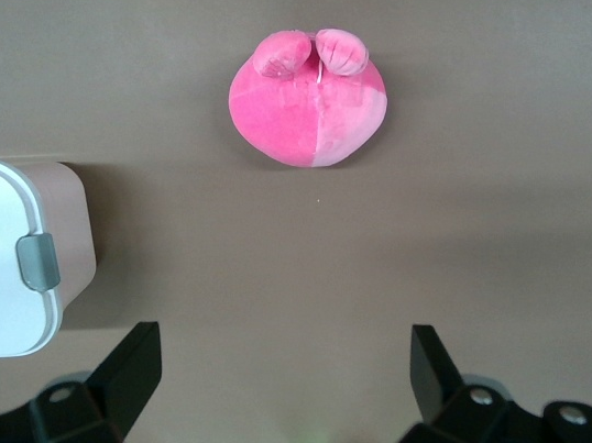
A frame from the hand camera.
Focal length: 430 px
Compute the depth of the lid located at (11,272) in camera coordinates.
Roughly 18.2 inches from the viewpoint.
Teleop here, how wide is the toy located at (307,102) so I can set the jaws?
I'd estimate 7.2 inches.
